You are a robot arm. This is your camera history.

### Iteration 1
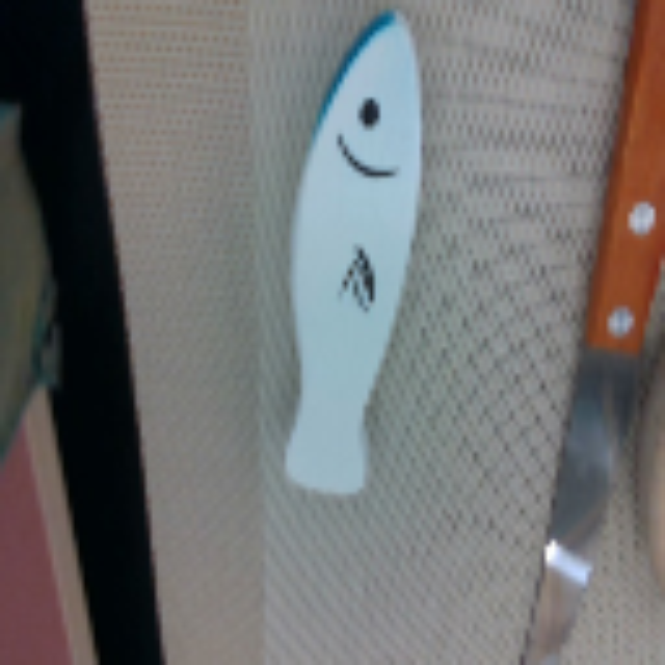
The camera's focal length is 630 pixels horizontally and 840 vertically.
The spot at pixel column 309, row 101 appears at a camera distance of 163mm.
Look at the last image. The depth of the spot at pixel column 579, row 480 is 217mm.
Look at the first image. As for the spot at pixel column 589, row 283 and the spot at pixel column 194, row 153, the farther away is the spot at pixel column 589, row 283.

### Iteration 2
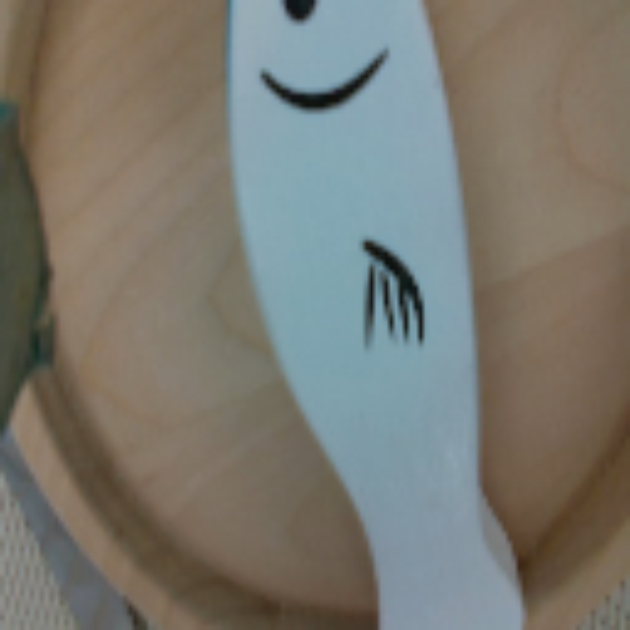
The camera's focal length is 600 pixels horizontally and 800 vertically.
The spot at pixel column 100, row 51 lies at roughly 94mm from the camera.
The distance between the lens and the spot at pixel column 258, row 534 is 117mm.
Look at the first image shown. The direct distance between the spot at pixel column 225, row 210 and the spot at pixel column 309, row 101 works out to 31mm.

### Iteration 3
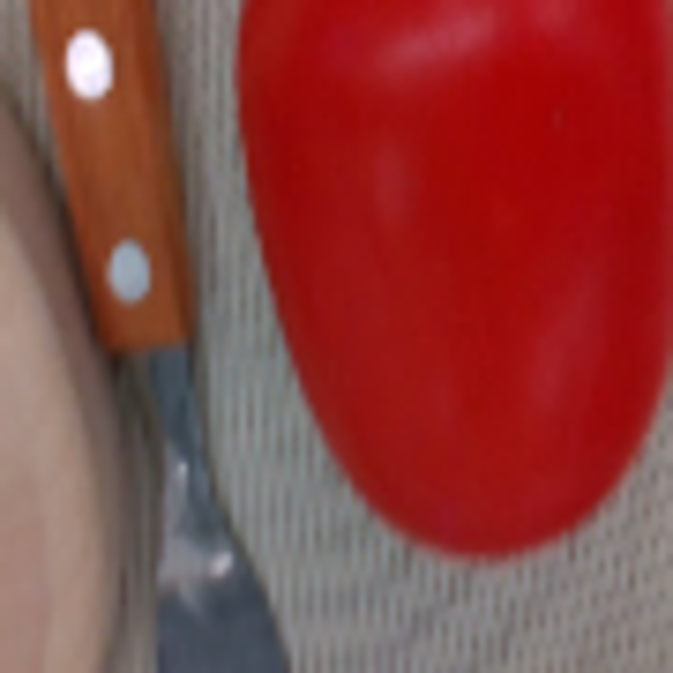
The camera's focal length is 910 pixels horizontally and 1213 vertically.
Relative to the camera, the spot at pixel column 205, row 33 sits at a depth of 119mm.
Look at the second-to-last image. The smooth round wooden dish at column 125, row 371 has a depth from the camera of 110mm.
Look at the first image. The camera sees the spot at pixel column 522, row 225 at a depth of 185mm.
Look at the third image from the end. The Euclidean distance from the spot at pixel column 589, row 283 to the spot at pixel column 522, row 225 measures 28mm.
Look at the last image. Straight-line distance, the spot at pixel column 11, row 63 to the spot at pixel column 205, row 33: 25mm.
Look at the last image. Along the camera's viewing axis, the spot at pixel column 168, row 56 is 118mm out.
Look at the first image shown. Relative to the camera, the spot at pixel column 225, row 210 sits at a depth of 171mm.
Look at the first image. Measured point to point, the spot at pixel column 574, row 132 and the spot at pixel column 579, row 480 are 90mm apart.
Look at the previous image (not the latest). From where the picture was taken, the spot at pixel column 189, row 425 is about 112mm away.
